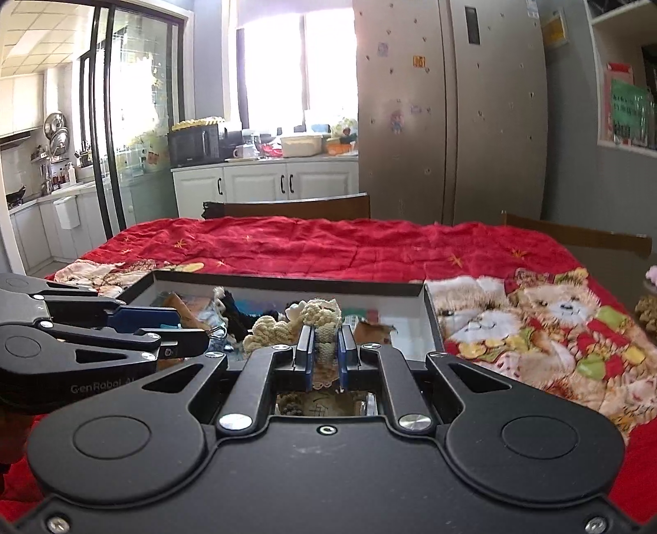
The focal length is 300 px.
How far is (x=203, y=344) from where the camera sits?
173 millimetres

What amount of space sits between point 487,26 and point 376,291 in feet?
4.617

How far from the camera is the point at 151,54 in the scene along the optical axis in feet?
5.369

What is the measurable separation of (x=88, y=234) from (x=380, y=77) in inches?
102.31

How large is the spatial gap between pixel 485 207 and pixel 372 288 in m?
1.201

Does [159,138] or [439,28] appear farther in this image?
[159,138]

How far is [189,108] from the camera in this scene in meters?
2.072

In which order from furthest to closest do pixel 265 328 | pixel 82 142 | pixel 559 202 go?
pixel 82 142
pixel 559 202
pixel 265 328

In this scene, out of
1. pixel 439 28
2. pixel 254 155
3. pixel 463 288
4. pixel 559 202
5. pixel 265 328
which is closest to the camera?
pixel 265 328

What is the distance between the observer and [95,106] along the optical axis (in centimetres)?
126.4

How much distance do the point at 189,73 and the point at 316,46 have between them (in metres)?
1.044

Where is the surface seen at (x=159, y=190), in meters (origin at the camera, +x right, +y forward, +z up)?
(-1.252, 2.011, 0.507)

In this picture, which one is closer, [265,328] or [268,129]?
[265,328]

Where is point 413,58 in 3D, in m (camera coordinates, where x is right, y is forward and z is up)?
(0.376, 1.082, 0.863)

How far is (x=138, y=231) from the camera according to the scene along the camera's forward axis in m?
0.616

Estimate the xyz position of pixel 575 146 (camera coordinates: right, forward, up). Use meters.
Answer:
(1.058, 0.913, 0.477)

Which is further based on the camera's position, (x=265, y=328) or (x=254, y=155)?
(x=254, y=155)

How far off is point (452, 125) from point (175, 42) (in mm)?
2201

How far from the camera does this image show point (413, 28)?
1.019 meters

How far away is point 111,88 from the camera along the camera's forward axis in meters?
1.366

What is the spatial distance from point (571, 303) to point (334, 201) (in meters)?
0.599

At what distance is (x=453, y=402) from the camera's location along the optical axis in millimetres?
64

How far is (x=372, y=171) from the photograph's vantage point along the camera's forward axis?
1.327 metres
